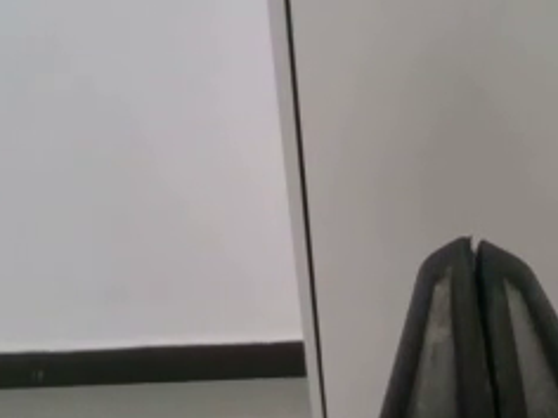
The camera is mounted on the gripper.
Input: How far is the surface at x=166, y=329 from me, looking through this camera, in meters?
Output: Approximately 0.970 meters.
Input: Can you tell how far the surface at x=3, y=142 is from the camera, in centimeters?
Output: Approximately 81.1 centimeters.
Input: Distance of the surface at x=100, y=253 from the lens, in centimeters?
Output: Approximately 89.4 centimeters.
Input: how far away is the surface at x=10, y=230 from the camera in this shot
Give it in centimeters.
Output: Approximately 88.1 centimeters.
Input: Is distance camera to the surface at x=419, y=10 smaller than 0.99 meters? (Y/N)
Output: Y.
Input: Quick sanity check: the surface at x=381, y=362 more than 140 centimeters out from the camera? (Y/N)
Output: N.
